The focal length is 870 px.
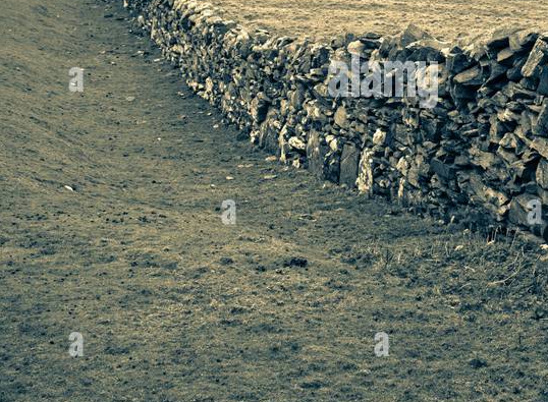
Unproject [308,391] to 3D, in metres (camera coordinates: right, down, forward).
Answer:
(0.30, 1.57, 7.43)

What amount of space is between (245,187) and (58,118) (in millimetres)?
4448

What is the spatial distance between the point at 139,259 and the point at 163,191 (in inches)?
110

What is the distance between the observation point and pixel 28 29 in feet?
69.9

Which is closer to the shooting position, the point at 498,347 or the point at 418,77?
the point at 498,347

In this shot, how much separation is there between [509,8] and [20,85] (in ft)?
35.5

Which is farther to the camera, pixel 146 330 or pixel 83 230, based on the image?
pixel 83 230

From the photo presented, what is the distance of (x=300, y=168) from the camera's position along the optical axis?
1360cm

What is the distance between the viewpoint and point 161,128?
52.4 ft

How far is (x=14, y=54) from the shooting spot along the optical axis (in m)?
19.1

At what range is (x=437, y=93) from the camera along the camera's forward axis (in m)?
10.7

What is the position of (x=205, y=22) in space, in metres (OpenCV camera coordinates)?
(-1.34, -3.51, 17.24)

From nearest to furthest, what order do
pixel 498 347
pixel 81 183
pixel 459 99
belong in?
pixel 498 347 < pixel 459 99 < pixel 81 183

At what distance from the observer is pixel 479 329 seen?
8163 mm

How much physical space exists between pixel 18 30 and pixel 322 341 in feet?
49.8

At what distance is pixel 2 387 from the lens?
7.61 metres

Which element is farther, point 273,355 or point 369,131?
point 369,131

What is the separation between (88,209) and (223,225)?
1795 millimetres

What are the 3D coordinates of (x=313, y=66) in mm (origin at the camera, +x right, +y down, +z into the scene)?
(599, -2054, 13264)

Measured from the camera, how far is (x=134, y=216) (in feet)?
38.5

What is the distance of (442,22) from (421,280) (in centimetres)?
1024

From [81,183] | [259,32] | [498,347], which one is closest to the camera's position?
[498,347]

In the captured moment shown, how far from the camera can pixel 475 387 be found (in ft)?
23.6
